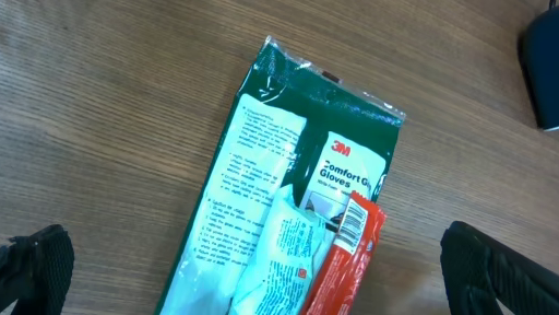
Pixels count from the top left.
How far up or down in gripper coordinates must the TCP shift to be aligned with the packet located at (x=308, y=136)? Down by 2.1 inches.
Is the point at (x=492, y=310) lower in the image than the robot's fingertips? Yes.
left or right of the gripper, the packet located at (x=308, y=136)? Right.
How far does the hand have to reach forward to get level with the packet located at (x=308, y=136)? 6.3 inches.
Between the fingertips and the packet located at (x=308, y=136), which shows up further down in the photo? The fingertips.
